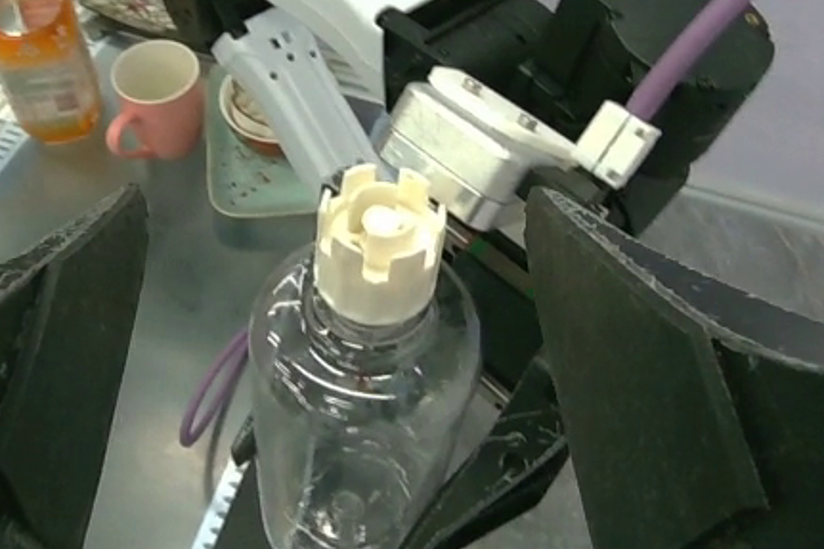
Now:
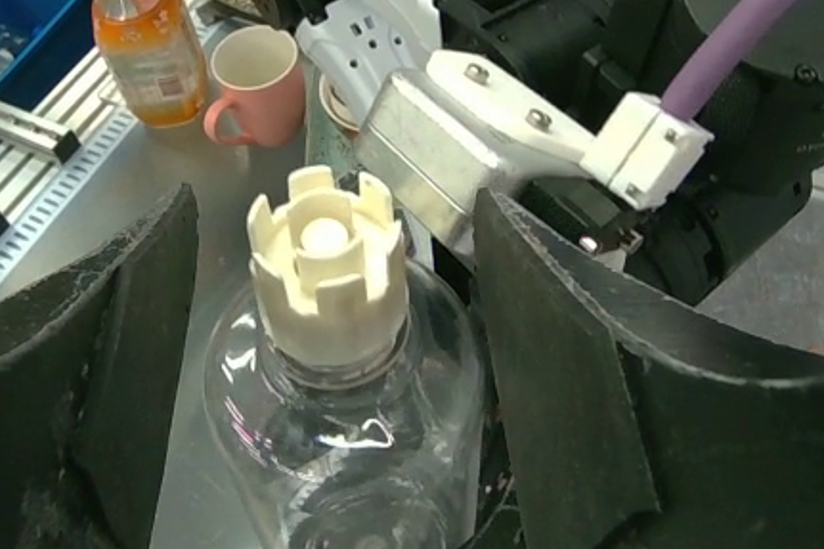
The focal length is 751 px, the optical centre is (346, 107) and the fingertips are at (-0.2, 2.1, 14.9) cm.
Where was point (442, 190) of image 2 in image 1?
[463, 180]
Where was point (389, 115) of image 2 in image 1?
[411, 121]
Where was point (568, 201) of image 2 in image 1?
[560, 185]
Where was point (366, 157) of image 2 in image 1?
[388, 157]
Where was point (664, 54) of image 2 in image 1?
[592, 67]
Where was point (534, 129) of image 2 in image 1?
[525, 129]
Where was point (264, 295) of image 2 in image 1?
[339, 267]
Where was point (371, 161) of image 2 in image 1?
[396, 160]
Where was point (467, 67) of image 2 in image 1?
[464, 81]
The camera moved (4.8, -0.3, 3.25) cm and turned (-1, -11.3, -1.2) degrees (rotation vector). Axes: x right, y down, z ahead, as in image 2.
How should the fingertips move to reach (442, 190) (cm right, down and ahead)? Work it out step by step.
Match in image 1: (463, 180)
Lens distortion: small
With the camera's turn undone = (463, 180) rotated by (1, 11.3, 1.2) degrees = (620, 174)
Disparity in x = 620 - 442 = 178 px
Pixels from centre = 620 - 346 = 274 px
Depth = (focal length × move right - pixels from centre × move ahead) / disparity = (751 × 4.8 - 274 × 3.25) / 178 = (3604.8 - 890.5) / 178 = 2714.3 / 178 = 15.2 cm
Right of the camera = (x - centre x) × depth / focal length = (442 - 346) × 15.2 / 751 = 1.9 cm
Down from the camera = (y - centre y) × depth / focal length = (190 - 107) × 15.2 / 751 = 1.7 cm
Offset = (right, down, depth) - fingertips = (1.9, 1.7, 15.2) - (-0.2, 2.1, 14.9) = (2.1, -0.4, 0.3) cm
Is that point where the fingertips would close? maybe
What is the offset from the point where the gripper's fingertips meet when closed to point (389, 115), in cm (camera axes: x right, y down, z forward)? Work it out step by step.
Match in image 1: (411, 121)
Lens distortion: small
With the camera's turn undone = (411, 121) rotated by (1, 11.3, 1.2) degrees = (565, 111)
Disparity in x = 565 - 389 = 176 px
Pixels from centre = 565 - 346 = 219 px
Depth = (focal length × move right - pixels from centre × move ahead) / disparity = (751 × 4.8 - 219 × 3.25) / 176 = (3604.8 - 711.75) / 176 = 2893.05 / 176 = 16.4 cm
Right of the camera = (x - centre x) × depth / focal length = (389 - 346) × 16.4 / 751 = 0.9 cm
Down from the camera = (y - centre y) × depth / focal length = (115 - 107) × 16.4 / 751 = 0.2 cm
Offset = (right, down, depth) - fingertips = (0.9, 0.2, 16.4) - (-0.2, 2.1, 14.9) = (1.1, -1.9, 1.5) cm
Is that point where the fingertips would close? no
